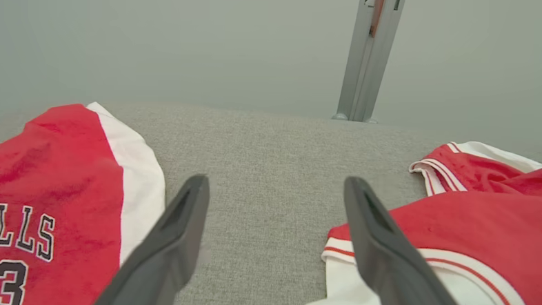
Q1. I want the one farther from the camera, the garment at x=514, y=256 or the spot at pixel x=63, y=112.
A) the spot at pixel x=63, y=112
B) the garment at x=514, y=256
A1. A)

Q2. What is the distance between the camera and the spot at pixel x=92, y=40?
A) 27.1 centimetres
B) 43.7 centimetres
C) 70.4 centimetres
A2. C)

Q3. Could you tell me how far apart the garment at x=514, y=256 and the spot at pixel x=89, y=282 really are?
A) 5.4 centimetres
B) 2.5 centimetres
C) 11.7 centimetres
D) 25.2 centimetres
A3. D)

Q4. How big is the depth gap between the spot at pixel x=457, y=176 and the spot at pixel x=89, y=282?
A) 4.5 centimetres
B) 12.0 centimetres
C) 7.3 centimetres
A4. B)

Q5. From the camera's viewpoint, is the spot at pixel x=172, y=21 closer in than the spot at pixel x=239, y=291?
A) No
B) Yes
A5. A)

Q6. The spot at pixel x=94, y=55 — depth?
A) 203.7 centimetres
B) 72.2 centimetres
C) 121.3 centimetres
D) 43.0 centimetres
A6. B)

